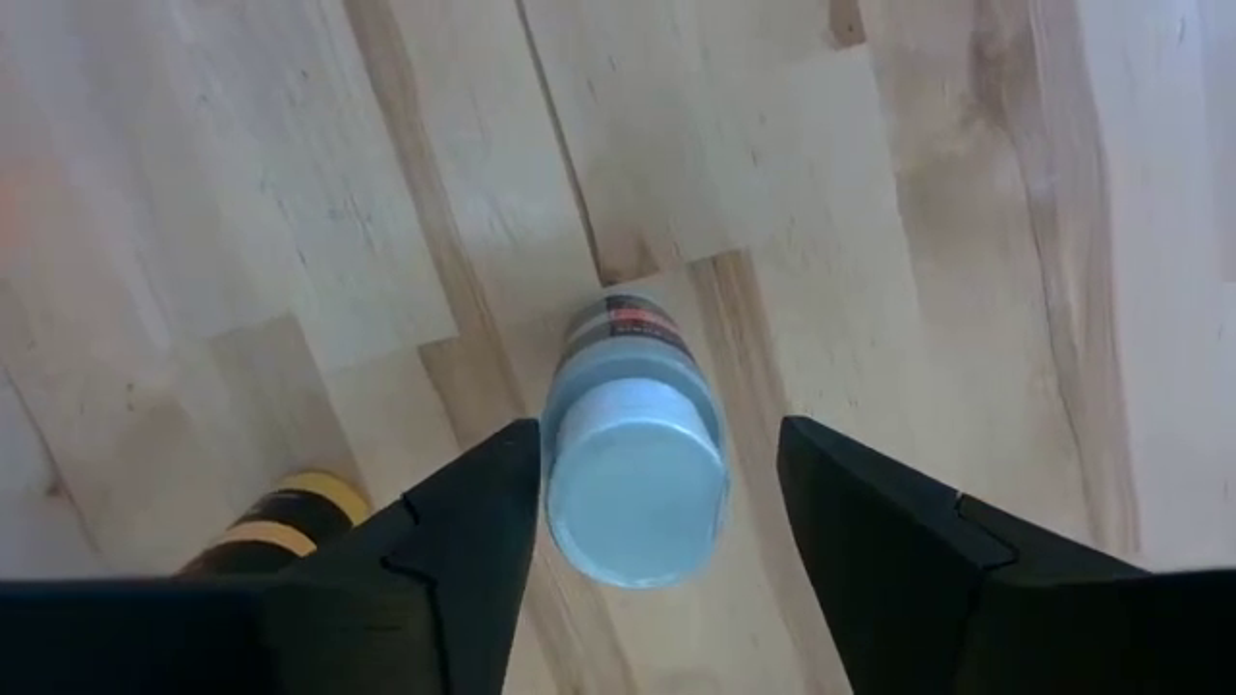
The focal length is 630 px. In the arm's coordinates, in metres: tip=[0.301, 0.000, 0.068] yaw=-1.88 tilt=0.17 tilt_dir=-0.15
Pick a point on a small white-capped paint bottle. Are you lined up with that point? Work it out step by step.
Small white-capped paint bottle: pixel (634, 458)
Going straight down, the gripper lands at: (675, 449)
Gap right in the picture ≈ -0.007 m
Gap up in the picture ≈ 0.006 m
Picture right, in the arm's axes = (cos(yaw), sin(yaw)) = (cos(-1.88), sin(-1.88)) = (-0.304, -0.953)
Picture up, in the arm's axes = (-sin(yaw), cos(yaw)) = (0.953, -0.304)
Move = gap right × picture right + gap up × picture up = -0.007 × (-0.304, -0.953) + 0.006 × (0.953, -0.304) = (0.008, 0.005) m
New position = tip + move = (0.301, 0.000) + (0.008, 0.005) = (0.309, 0.005) m
Length of the move = √(0.008² + 0.005²) = 0.009 m
Lined up (within 0.02 m)? 0.009 < 0.02, so yes
